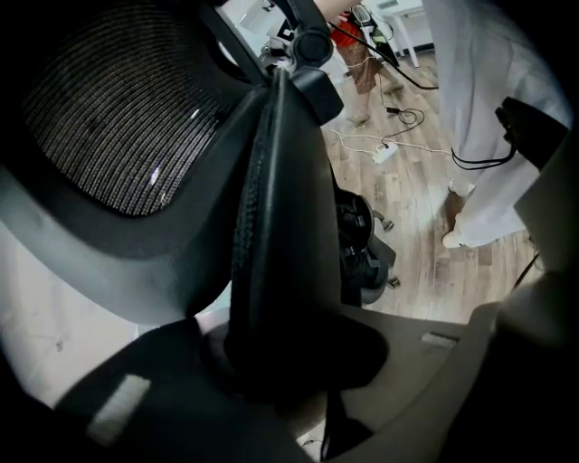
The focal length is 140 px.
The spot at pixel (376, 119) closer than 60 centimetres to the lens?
no
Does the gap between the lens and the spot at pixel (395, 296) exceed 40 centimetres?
yes
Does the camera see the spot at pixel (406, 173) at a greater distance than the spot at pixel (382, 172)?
no
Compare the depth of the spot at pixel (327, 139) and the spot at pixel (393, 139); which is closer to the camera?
the spot at pixel (393, 139)
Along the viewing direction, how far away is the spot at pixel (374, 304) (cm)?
roughly 79.7 centimetres
